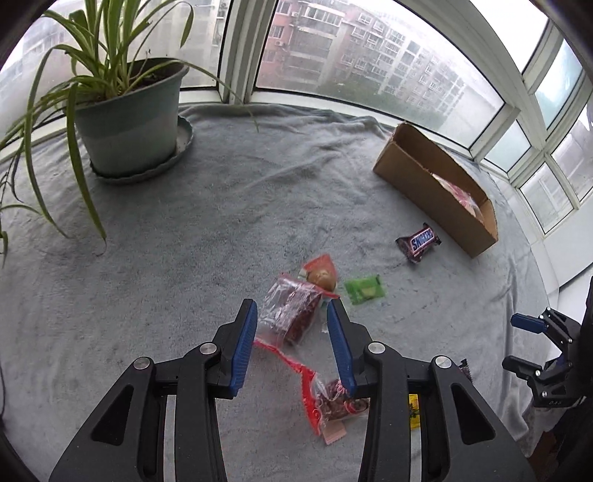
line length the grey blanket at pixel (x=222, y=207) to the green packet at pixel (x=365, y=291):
0.17m
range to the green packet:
0.22m
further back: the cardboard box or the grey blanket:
the cardboard box
